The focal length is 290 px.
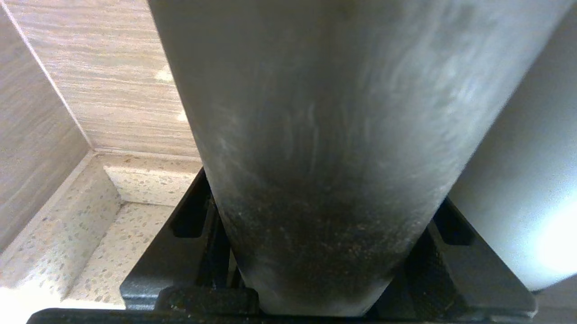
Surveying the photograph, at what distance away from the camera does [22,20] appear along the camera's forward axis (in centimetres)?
16.4

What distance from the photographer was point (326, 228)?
6.7 cm

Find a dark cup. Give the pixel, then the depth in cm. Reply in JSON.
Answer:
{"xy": [315, 112], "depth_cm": 4.7}

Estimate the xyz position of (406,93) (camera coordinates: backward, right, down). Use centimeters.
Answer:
(-4.4, 1.7, -1.1)

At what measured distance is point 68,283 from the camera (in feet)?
0.644

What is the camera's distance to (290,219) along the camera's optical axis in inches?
2.61

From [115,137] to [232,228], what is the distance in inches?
7.29

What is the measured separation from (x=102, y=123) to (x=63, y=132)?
0.025 meters

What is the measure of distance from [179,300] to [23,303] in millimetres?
165

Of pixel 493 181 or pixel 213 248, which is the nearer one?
pixel 213 248

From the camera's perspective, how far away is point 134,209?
0.817ft

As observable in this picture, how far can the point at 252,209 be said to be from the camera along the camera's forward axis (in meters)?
0.068

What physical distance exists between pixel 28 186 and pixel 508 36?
0.782 feet

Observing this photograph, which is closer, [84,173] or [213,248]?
[213,248]

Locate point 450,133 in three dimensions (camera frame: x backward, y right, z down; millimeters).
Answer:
(-50, 28, -6)

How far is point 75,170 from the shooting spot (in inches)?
8.41

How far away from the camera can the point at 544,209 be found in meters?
0.105
